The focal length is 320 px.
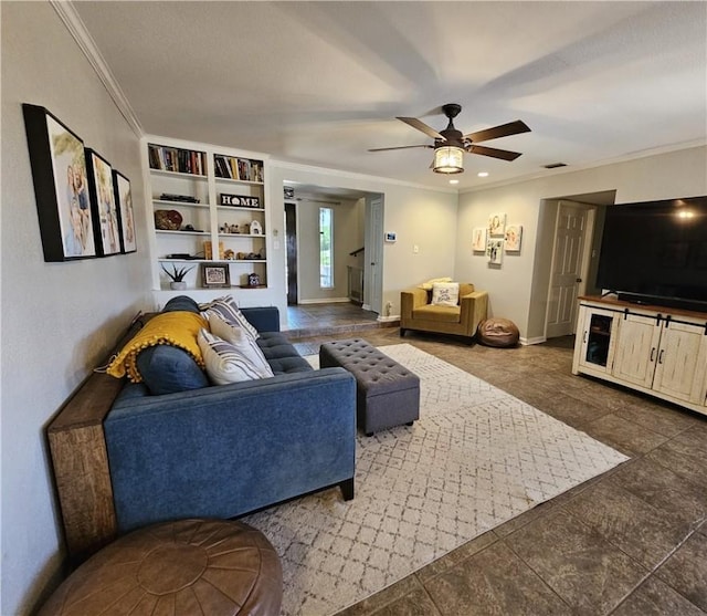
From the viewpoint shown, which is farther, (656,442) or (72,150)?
(656,442)

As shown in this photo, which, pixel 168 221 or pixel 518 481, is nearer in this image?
pixel 518 481

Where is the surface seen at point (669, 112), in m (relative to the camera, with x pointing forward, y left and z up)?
(2.41, -2.35, 1.45)

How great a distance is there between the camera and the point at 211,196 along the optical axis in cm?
370

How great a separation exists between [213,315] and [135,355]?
737 mm

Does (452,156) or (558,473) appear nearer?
(558,473)

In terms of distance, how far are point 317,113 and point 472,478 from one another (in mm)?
2780

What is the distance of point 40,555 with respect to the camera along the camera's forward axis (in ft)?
3.34

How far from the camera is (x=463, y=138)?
2424 mm

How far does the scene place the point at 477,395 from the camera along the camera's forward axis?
116 inches

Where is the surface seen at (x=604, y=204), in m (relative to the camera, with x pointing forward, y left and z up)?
(4.78, -3.70, 1.53)

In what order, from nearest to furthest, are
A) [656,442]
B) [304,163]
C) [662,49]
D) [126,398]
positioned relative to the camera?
[126,398] < [662,49] < [656,442] < [304,163]

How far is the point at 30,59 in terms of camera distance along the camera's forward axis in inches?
45.6

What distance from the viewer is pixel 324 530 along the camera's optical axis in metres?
1.54

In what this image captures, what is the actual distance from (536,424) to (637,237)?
2105 millimetres

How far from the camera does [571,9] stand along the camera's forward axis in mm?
1424

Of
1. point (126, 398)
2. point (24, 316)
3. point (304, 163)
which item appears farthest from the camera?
point (304, 163)

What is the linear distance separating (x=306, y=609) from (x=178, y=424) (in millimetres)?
833

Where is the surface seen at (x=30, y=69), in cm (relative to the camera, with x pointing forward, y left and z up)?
(115, 114, 84)

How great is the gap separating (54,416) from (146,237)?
2661 mm

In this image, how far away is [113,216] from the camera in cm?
193

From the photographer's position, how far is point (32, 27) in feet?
3.91

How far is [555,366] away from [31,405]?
4.30 m
